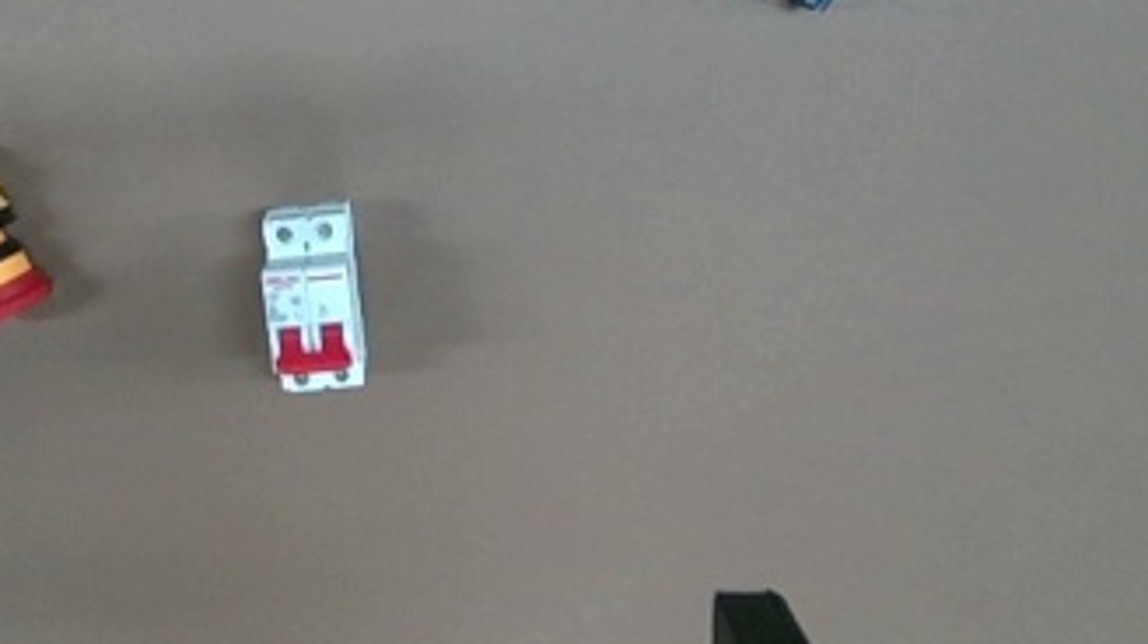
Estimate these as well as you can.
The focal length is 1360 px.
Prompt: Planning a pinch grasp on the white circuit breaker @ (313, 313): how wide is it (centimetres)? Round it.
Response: approx. 4 centimetres

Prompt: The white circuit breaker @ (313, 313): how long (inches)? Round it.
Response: approx. 3 inches

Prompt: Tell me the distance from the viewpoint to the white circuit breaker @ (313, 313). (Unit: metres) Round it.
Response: approx. 0.56 metres

